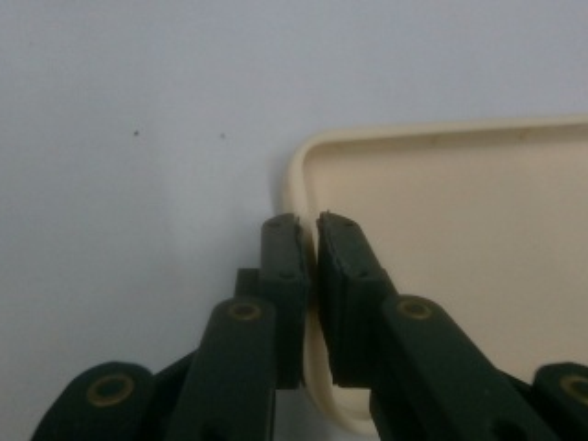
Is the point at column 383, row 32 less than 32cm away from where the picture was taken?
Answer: Yes
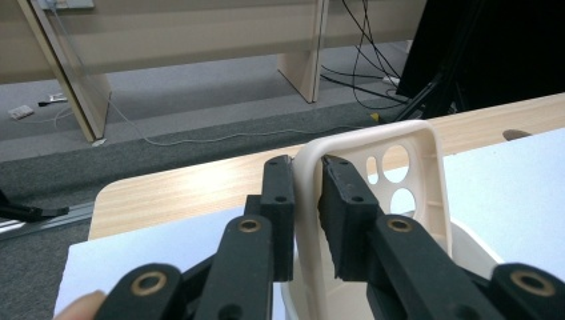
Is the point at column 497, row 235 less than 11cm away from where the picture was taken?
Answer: No
